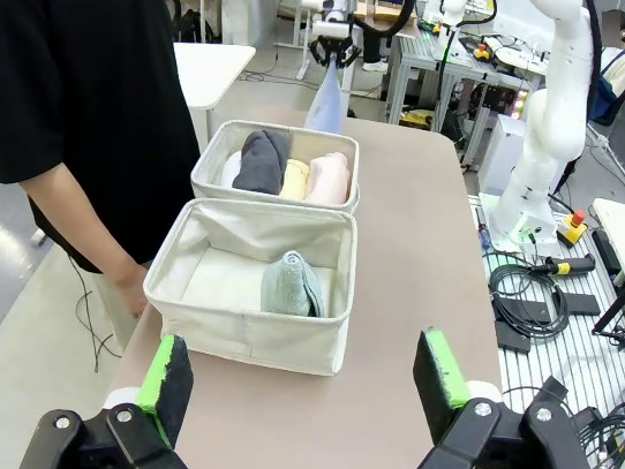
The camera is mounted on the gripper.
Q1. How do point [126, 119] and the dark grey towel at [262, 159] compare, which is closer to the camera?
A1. point [126, 119]

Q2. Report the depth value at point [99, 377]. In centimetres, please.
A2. 139.4 cm

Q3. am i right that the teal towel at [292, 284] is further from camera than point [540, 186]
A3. no

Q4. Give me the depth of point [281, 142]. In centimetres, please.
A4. 80.3 cm

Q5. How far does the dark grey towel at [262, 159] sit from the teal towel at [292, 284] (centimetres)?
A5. 31.0 cm

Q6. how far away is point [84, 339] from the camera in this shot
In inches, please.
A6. 59.2 in

